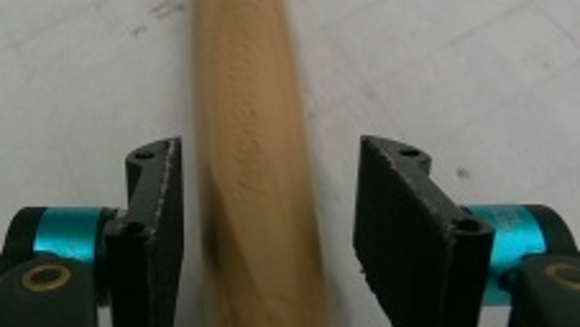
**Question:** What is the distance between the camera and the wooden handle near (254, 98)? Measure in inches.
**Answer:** Somewhere near 3.9 inches.

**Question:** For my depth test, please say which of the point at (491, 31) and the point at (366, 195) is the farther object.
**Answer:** The point at (491, 31) is further away.

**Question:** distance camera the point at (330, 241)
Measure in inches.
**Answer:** Roughly 4.8 inches.

